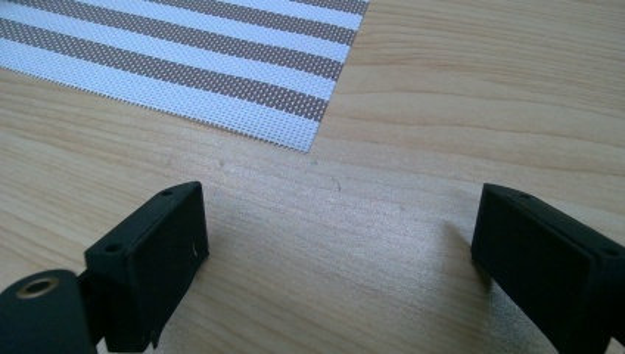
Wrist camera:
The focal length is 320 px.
So how far is the spot at x=233, y=204 from the spot at x=95, y=229, in millimeters? 45
What's the camera depth reading for the spot at x=95, y=229, in millimeters? 104
Say how much deeper the spot at x=500, y=65 sits than the spot at x=379, y=214. I need it in millimeters. 33
what depth is the spot at x=285, y=217 at
I need it in millimeters. 105
How far does the camera sit from the spot at x=233, y=108, in millimeters? 126
Distance of the spot at x=276, y=28 from camera < 200 mm? Yes.
